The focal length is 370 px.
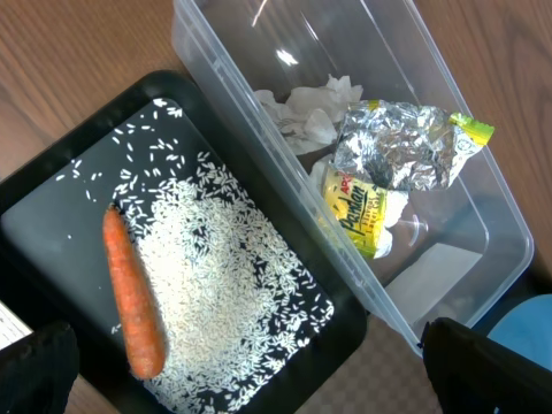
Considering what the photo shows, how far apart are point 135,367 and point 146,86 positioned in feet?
0.69

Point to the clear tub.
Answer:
(245, 69)

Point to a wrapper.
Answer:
(366, 213)

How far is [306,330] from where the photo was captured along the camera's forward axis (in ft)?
1.13

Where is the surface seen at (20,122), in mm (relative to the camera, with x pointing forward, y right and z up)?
(253, -184, 61)

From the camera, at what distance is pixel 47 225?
0.26 meters

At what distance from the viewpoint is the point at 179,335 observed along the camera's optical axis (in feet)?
0.98

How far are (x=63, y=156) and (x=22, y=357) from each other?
0.22m

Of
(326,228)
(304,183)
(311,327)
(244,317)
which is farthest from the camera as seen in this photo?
(311,327)

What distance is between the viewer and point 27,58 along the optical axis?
253mm

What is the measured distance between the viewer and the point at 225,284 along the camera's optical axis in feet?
1.02

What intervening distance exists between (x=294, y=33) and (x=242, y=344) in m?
0.27

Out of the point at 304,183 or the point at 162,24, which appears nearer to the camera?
the point at 304,183

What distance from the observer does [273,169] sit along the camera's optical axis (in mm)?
273

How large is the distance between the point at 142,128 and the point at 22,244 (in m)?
0.12

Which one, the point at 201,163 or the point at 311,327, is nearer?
the point at 201,163

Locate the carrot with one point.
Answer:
[132, 296]

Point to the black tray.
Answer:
(4, 219)

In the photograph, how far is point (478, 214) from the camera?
0.32 meters

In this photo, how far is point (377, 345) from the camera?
37.4cm

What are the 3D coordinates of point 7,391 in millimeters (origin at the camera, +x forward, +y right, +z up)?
(65, -50, -34)
